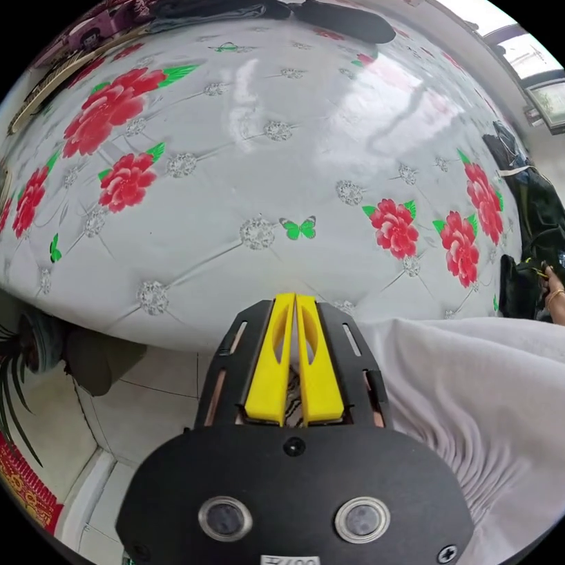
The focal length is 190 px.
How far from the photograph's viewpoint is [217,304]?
0.591ft

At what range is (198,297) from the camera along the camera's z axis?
6.89 inches

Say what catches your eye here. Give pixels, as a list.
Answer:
- white sleeve [510, 400]

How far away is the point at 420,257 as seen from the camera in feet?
0.765

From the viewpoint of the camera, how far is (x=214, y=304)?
179 mm

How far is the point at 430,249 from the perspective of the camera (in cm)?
23.3

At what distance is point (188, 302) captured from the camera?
6.88 inches

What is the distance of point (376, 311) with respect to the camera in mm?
203
